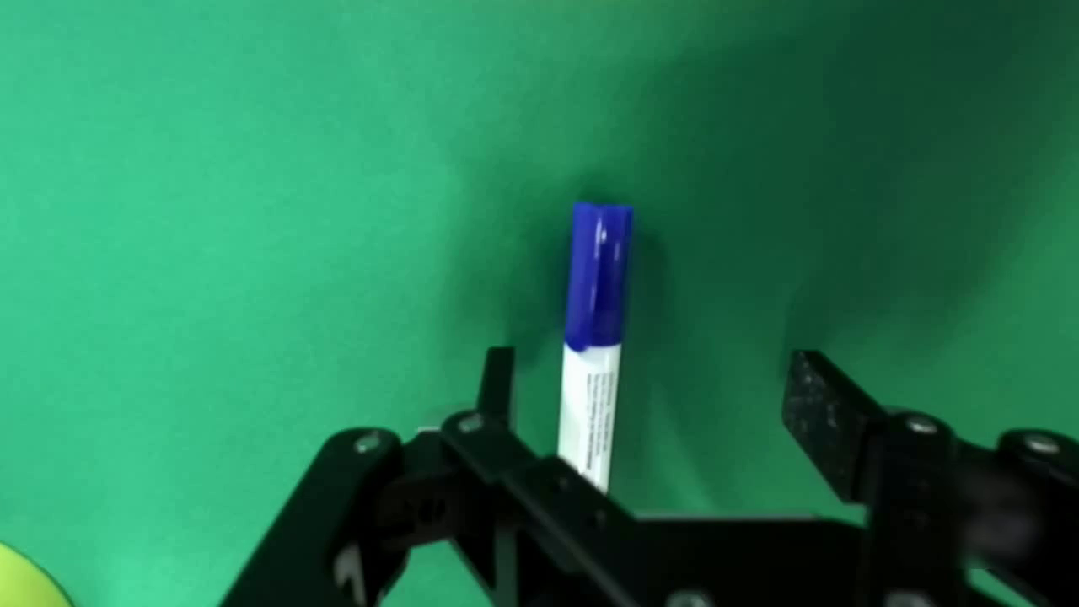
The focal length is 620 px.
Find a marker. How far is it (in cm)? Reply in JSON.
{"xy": [590, 352], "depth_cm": 16.5}
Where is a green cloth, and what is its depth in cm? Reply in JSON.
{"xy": [297, 169], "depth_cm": 16.4}
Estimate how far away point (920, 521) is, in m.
0.086
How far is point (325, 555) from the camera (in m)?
0.085
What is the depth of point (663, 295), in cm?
17.5
